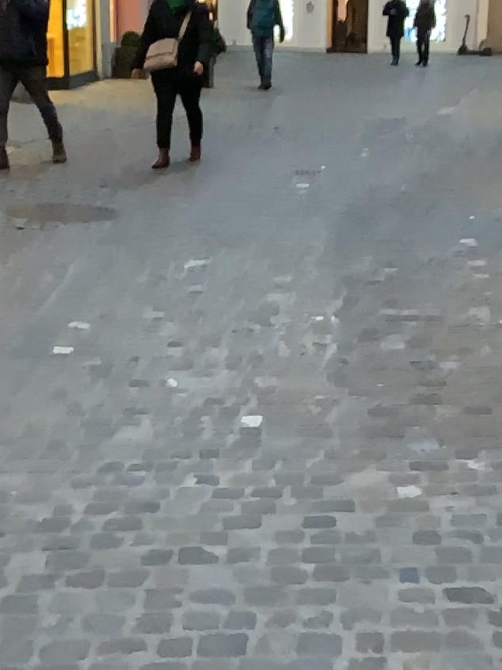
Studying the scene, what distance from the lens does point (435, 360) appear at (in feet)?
14.7

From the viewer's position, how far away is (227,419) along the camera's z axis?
3.92 meters

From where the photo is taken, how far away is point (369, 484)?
338 cm

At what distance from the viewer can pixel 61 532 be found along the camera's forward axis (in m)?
3.13

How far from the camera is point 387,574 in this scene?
9.38 feet

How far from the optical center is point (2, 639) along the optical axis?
2.62m

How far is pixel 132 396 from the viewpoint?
4.14 metres
